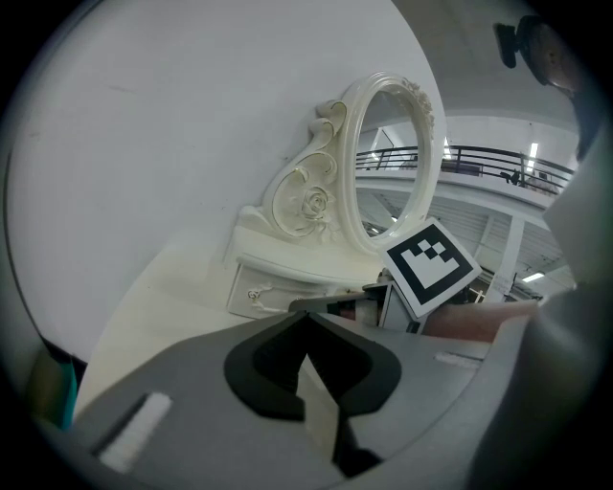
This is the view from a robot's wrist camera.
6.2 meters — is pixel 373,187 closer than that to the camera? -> yes
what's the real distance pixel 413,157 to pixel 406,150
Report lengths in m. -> 0.29
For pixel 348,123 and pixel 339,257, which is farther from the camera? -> pixel 339,257
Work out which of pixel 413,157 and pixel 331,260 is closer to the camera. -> pixel 331,260
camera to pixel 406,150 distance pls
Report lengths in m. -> 2.99
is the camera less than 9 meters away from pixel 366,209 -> yes
